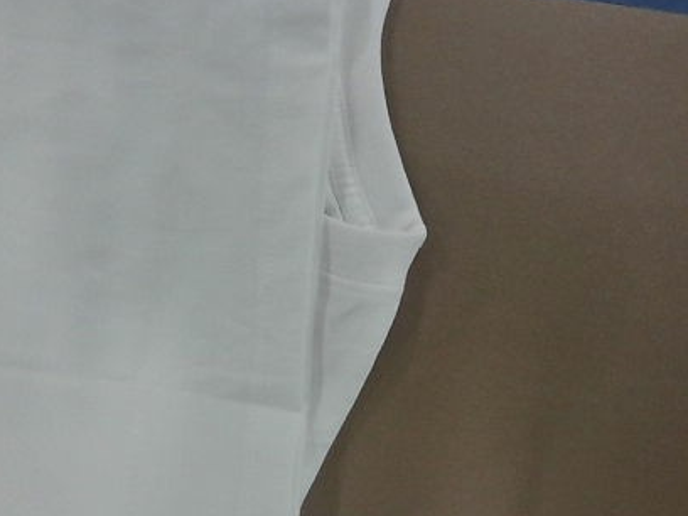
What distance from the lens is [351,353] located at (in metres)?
0.293

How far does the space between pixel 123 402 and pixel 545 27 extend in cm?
21.6

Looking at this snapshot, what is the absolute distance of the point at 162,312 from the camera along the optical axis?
299mm

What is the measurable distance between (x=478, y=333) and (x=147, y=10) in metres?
0.180

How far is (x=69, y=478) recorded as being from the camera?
0.296 meters

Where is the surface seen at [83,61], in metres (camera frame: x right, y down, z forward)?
(-0.101, -0.077, 0.312)

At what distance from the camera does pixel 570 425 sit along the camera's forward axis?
0.938 feet

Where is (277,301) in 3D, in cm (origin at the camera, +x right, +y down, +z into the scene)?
(-2.5, 1.6, 29.6)

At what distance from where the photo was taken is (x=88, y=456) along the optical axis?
29.7 centimetres

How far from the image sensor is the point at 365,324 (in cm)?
29.3

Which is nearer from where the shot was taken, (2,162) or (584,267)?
(584,267)

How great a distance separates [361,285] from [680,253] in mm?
122

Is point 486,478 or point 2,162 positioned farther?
point 2,162

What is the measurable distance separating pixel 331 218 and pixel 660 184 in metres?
0.126

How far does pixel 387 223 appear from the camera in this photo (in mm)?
295

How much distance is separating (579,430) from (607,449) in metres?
0.012

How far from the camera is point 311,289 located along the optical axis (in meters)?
0.296

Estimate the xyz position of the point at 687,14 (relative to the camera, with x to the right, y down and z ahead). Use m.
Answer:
(0.134, -0.095, 0.296)

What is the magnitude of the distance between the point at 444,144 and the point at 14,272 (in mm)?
171

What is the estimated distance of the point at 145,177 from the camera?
30.4 centimetres
